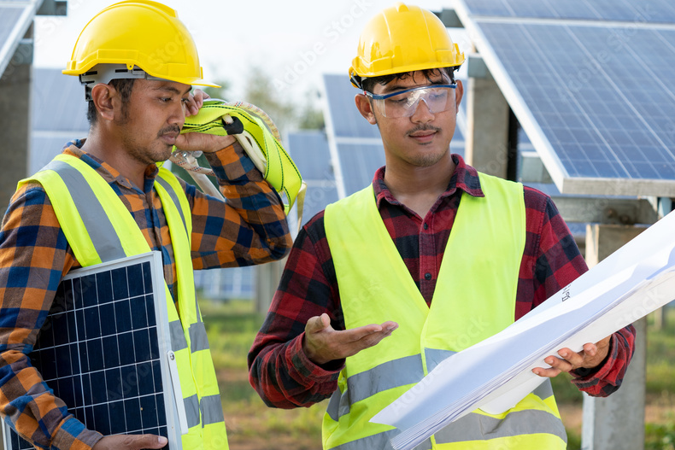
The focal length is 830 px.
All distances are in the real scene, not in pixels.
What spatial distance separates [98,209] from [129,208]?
0.51ft

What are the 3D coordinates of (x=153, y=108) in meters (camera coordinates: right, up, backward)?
(-0.62, 0.39, -2.80)

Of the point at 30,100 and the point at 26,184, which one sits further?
the point at 30,100

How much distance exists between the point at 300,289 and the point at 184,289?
0.38 m

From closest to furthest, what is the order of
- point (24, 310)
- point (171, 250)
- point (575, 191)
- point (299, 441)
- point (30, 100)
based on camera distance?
point (24, 310) < point (171, 250) < point (575, 191) < point (30, 100) < point (299, 441)

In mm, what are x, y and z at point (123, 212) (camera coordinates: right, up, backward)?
(-668, 40, -2618)

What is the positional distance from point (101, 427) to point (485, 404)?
1146 millimetres

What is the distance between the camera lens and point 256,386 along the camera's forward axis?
277 cm

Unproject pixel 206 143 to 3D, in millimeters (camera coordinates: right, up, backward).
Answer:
(-494, 310, -3145)

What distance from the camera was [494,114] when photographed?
5.69m

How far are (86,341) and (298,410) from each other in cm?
875

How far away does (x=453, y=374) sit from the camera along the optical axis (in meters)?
2.24

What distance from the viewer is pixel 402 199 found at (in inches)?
114

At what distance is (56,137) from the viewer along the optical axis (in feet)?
32.0

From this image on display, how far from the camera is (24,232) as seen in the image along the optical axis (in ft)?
7.99

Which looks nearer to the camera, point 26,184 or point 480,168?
point 26,184

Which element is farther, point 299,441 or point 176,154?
point 299,441

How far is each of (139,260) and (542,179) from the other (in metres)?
2.40

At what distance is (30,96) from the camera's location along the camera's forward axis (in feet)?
17.4

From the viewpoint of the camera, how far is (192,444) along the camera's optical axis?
2609mm

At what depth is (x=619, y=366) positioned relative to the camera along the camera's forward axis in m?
2.45

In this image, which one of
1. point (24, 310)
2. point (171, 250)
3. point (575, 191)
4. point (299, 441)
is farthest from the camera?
point (299, 441)

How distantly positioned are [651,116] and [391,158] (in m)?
2.05
